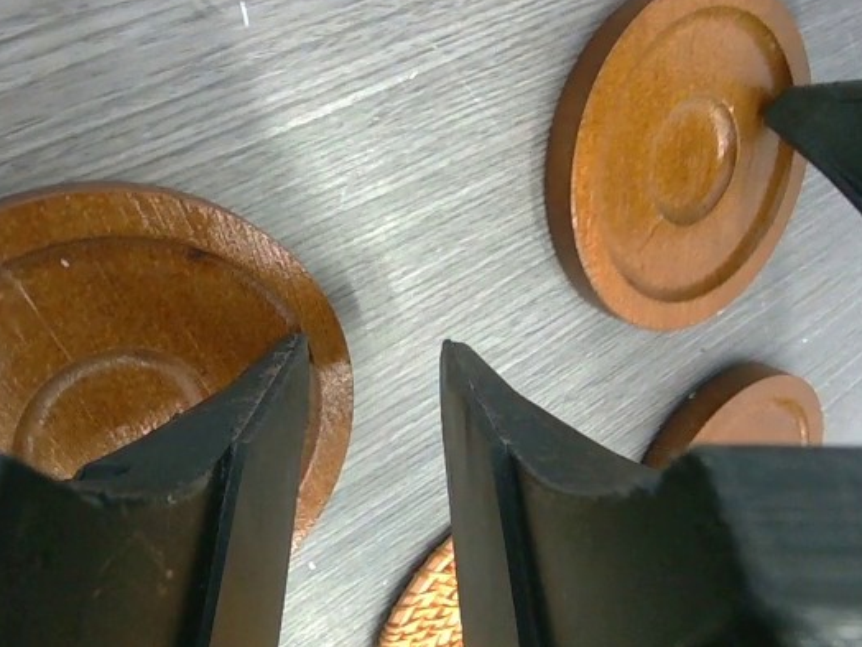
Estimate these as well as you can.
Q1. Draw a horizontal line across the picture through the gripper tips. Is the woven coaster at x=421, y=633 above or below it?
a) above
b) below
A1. b) below

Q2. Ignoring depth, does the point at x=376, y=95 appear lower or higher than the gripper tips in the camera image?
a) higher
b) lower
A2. a) higher

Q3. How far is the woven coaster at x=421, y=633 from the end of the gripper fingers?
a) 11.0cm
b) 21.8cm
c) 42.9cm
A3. a) 11.0cm

